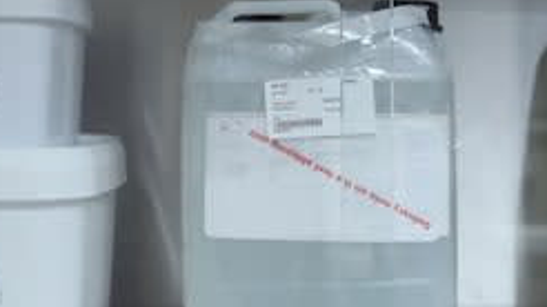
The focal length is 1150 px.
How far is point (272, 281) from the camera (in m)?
1.113
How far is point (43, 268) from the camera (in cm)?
108.3
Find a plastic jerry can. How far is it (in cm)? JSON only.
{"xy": [316, 196], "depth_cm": 109.9}
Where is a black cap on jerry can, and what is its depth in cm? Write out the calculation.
Pixel: (416, 3)
Edge pixels: (376, 1), (439, 16)
Size in pixels = sqrt((439 - 376)**2 + (16 - 1)**2) = 65 px
True size ~ 6.5 cm
Depth = focal length * true size / size in pixels = 1150 * 6.5 / 65 = 115.0 cm
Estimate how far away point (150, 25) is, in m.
1.418
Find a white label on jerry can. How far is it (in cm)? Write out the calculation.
Pixel: (330, 181)
Edge pixels: (205, 185), (450, 181)
Size in pixels = sqrt((450 - 205)**2 + (185 - 181)**2) = 245 px
True size ~ 23.3 cm
Depth = focal length * true size / size in pixels = 1150 * 23.3 / 245 = 109.4 cm
